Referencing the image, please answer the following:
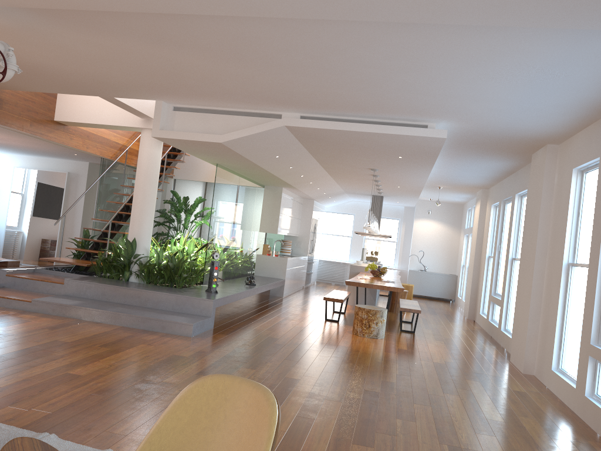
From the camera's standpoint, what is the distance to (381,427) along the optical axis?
3.71 metres

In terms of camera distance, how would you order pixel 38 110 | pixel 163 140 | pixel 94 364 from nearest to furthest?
pixel 94 364 < pixel 163 140 < pixel 38 110

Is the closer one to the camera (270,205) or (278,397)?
(278,397)

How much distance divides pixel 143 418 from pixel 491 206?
332 inches

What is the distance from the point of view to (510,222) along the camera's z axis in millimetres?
8243

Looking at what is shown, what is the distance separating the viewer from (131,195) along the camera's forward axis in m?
8.47

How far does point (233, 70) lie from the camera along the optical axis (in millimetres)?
4712

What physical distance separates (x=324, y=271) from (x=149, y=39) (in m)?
12.1

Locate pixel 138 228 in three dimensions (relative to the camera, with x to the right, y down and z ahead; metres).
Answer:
(-2.32, 0.04, 7.45)

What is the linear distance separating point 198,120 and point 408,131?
2494 mm

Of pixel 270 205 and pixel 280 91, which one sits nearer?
pixel 280 91

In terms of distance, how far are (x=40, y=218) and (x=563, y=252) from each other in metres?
10.1

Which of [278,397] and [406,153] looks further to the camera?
[406,153]

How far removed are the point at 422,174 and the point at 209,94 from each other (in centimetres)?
411

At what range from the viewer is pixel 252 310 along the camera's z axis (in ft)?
27.7

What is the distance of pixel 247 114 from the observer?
6209mm

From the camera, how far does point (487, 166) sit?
26.5ft

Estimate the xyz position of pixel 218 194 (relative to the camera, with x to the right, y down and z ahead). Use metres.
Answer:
(-1.31, -0.50, 8.26)

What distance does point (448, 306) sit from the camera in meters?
12.8

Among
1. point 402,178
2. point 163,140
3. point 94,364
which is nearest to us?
point 94,364

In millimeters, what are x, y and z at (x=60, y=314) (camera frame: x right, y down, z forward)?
(-2887, 1068, 6252)

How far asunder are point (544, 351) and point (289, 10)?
4663mm

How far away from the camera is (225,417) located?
1.86 m
